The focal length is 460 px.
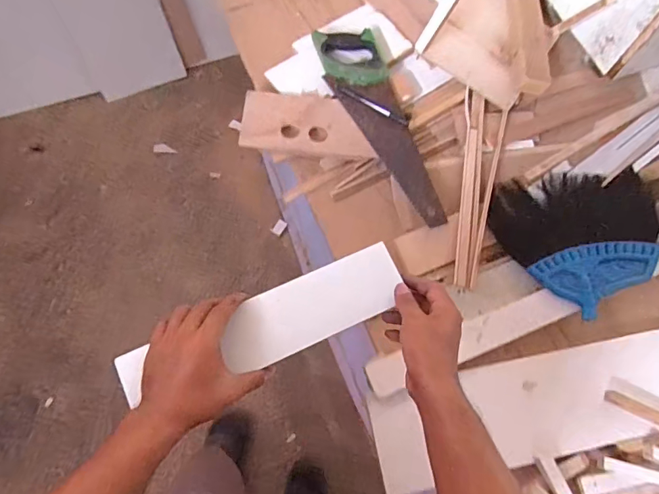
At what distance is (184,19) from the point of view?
161.0cm

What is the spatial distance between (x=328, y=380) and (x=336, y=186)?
759mm

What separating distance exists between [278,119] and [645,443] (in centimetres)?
77.1

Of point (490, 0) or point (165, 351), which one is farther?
point (490, 0)

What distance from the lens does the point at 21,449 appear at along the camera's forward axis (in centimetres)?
131.3

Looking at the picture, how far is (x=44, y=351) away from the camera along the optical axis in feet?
4.626

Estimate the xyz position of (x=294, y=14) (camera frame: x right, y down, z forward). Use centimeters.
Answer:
(-7.3, -47.6, 93.6)

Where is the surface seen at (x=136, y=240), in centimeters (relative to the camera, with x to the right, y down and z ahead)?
(-64.0, -2.1, 151.2)

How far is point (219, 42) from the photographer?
5.467ft

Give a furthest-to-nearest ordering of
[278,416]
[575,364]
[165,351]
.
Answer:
[278,416] → [575,364] → [165,351]

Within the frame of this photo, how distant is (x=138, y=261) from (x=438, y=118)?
3.613 feet

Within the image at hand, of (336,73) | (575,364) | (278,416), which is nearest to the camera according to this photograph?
(575,364)

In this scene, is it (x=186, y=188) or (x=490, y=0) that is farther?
(x=186, y=188)

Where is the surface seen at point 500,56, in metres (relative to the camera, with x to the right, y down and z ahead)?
(0.329, -0.366, 0.878)

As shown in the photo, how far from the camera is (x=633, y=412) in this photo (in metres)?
0.702

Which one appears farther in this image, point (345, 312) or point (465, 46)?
point (465, 46)

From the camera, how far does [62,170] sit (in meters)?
1.503

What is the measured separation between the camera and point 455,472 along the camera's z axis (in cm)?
41.2

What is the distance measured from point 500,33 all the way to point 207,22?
1.138 meters

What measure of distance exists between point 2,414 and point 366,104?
1365mm

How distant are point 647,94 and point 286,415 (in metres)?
1.182

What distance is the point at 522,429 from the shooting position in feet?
2.242

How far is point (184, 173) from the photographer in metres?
1.546
